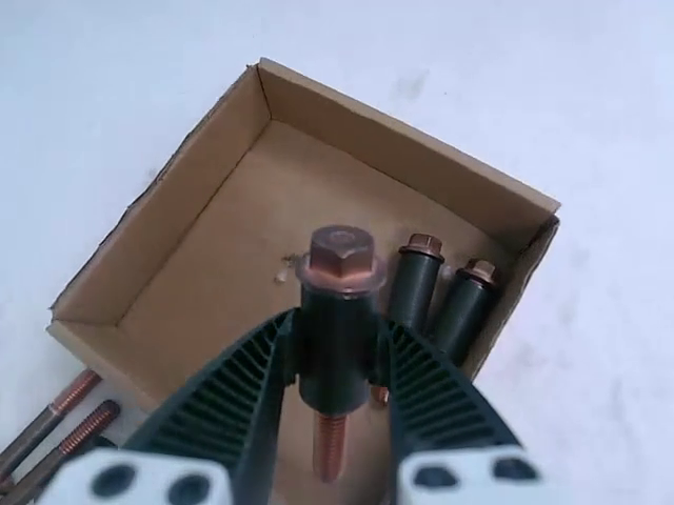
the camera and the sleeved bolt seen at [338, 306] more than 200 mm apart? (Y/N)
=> N
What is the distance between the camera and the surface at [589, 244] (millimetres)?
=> 234 mm
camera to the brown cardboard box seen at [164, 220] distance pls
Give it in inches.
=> 9.1 in
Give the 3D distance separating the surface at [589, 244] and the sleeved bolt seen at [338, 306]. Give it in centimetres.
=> 17.3 cm
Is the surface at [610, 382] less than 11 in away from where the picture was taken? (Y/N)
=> Y
